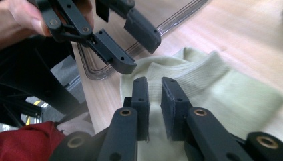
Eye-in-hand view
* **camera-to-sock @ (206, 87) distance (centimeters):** 10.0
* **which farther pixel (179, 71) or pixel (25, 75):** pixel (25, 75)
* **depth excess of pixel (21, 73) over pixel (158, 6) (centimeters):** 10.1
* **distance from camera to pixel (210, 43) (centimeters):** 14.6
